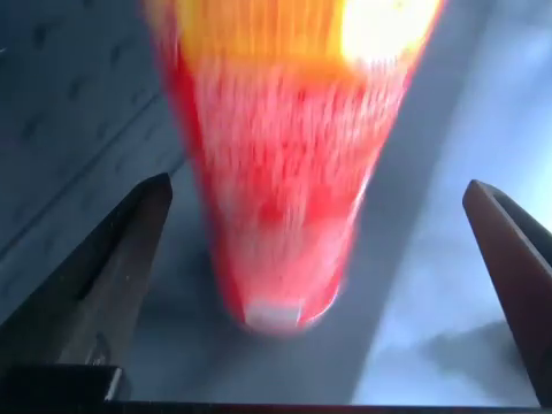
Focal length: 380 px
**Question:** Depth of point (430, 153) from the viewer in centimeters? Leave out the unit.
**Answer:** 27.9

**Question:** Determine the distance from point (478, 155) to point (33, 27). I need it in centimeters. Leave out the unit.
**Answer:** 28.0

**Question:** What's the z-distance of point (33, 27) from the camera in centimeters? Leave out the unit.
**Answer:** 12.9

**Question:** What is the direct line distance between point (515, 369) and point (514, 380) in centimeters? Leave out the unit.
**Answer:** 0.6

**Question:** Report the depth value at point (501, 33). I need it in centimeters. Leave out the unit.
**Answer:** 36.0

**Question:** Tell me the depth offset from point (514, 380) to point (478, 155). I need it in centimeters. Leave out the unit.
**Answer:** 8.8

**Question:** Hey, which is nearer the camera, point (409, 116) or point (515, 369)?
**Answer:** point (515, 369)

